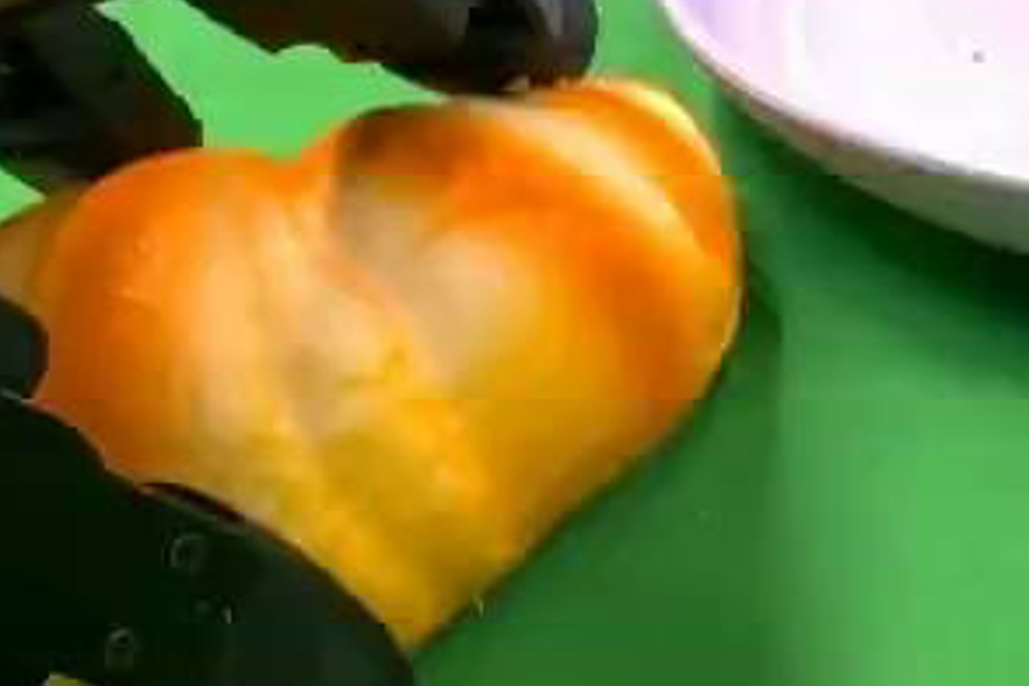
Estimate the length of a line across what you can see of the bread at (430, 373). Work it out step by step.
Actual size ~ 5.0 cm
Edge pixels: (309, 149), (528, 555)
Size in the image = sqrt((528 - 309)**2 + (555 - 149)**2) = 461 px
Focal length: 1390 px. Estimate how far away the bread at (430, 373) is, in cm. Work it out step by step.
Depth = focal length * actual size / size in the image = 1390 * 5.0 / 461 = 15.1 cm
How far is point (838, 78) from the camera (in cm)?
19.1
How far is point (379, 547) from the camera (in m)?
0.135
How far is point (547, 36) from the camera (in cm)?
15.4
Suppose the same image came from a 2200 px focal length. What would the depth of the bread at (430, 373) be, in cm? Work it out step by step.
Depth = focal length * actual size / size in the image = 2200 * 5.0 / 461 = 23.9 cm
